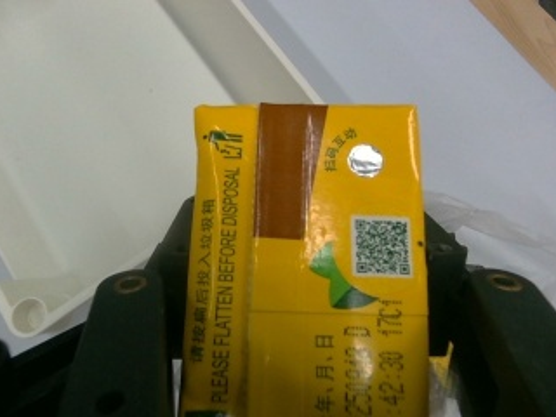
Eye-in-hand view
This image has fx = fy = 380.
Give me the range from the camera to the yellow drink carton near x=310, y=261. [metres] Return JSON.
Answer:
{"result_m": 0.073}
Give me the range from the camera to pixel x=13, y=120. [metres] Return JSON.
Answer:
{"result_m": 0.285}
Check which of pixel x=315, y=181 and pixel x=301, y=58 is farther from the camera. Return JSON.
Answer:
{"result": "pixel x=301, y=58"}
